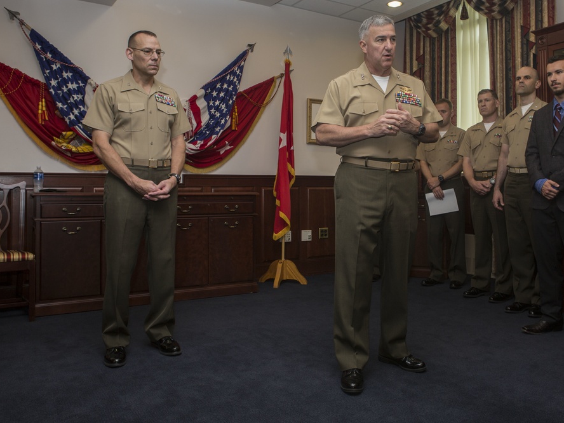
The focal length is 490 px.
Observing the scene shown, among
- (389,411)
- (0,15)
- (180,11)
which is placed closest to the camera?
(389,411)

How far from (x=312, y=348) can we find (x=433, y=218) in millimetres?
2396

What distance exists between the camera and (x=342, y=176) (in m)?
2.27

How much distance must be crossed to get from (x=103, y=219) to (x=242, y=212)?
1176 mm

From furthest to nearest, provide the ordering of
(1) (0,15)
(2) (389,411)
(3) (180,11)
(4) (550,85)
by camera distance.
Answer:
1. (3) (180,11)
2. (1) (0,15)
3. (4) (550,85)
4. (2) (389,411)

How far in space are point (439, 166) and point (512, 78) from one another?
1.07 metres

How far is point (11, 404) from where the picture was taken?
202 centimetres

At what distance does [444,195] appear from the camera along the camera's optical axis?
14.9ft

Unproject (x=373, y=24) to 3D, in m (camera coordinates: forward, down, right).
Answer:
(2.18, -0.83, 0.41)

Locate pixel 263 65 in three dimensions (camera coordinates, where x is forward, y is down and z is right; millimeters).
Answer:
(4971, -1485, -191)

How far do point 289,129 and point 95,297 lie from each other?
2.33 meters

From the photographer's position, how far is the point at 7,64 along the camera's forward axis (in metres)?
3.83

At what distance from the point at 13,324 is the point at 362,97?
2.73m

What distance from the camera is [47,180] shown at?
3.96 meters

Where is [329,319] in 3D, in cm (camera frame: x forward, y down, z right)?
(337, 75, 33)

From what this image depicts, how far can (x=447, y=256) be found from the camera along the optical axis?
15.9 ft

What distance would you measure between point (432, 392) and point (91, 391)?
1498 millimetres

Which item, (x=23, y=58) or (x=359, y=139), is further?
(x=23, y=58)

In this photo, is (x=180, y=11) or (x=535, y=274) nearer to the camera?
(x=535, y=274)

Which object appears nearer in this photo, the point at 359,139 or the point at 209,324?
the point at 359,139

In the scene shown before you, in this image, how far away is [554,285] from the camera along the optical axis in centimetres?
312

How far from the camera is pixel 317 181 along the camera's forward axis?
17.2 ft

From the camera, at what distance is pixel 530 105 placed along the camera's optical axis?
12.0 feet
